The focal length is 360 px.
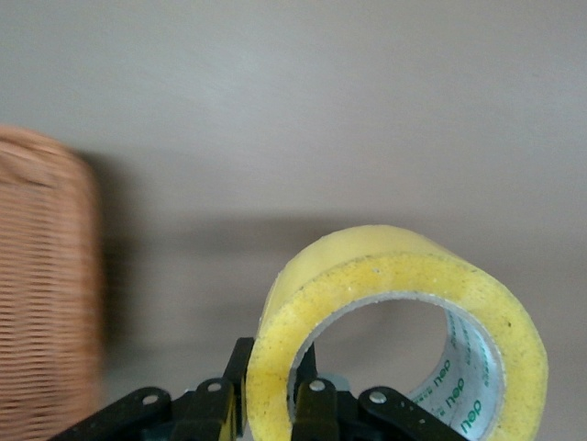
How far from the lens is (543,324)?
30.8cm

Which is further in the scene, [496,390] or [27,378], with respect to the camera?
[27,378]

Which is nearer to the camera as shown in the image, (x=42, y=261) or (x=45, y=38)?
(x=45, y=38)

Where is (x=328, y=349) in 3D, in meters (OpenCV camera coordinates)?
(0.027, 0.104, 0.296)

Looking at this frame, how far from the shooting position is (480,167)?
0.278m

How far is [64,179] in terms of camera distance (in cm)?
19.6

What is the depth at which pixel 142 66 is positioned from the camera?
246 mm

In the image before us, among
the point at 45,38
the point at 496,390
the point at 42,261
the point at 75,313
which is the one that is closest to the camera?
the point at 496,390

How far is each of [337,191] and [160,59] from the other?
15.8 cm

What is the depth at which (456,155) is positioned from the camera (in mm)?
275

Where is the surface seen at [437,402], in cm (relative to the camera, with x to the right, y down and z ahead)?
(6.4, 8.1, 16.1)

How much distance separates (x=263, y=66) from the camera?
25.3cm

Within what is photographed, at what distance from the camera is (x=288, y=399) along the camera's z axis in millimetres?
131

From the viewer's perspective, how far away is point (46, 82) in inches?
9.58

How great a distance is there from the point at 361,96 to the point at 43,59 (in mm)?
223

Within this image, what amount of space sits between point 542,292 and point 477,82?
0.185m

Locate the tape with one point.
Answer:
(394, 304)

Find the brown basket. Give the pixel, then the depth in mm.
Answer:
(46, 277), 261 mm

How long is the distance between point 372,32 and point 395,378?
27.8cm
